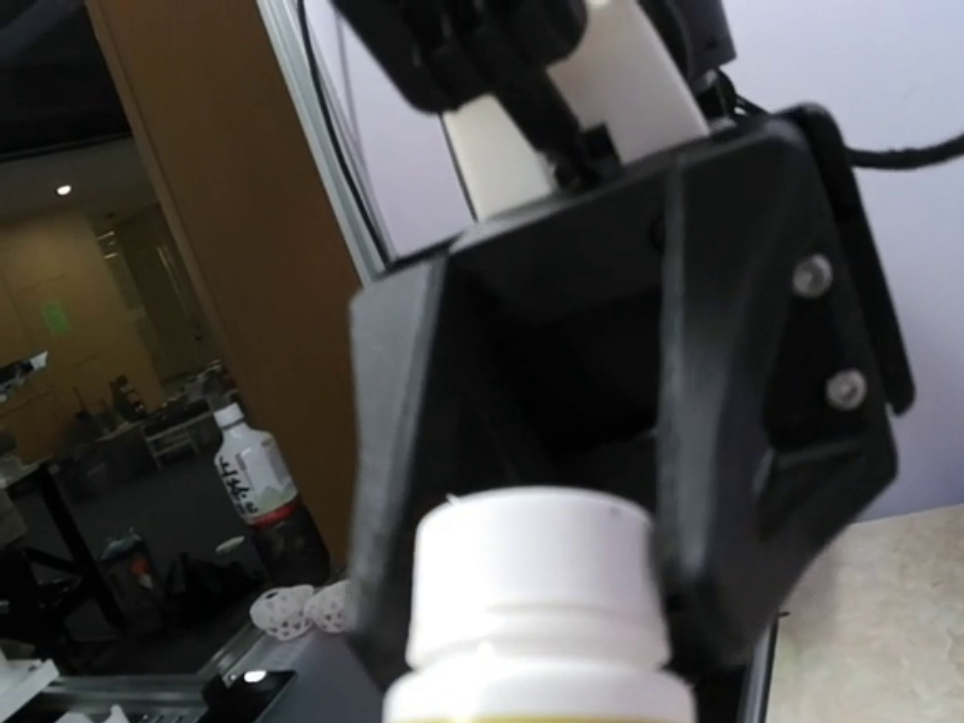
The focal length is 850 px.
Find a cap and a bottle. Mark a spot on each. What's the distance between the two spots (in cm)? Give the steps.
Cap: pixel (534, 565), depth ~ 8.2 cm
Bottle: pixel (537, 693), depth ~ 7.4 cm
Gap across the image ~ 1.0 cm
Depth gap = 8.2 - 7.4 = 0.8 cm
Straight-line distance = sqrt(gap across the image**2 + depth gap**2) = sqrt(1.0**2 + 0.8**2) = 1.3 cm
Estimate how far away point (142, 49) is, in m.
1.380
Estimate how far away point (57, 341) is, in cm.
392.7
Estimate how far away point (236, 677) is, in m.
0.782
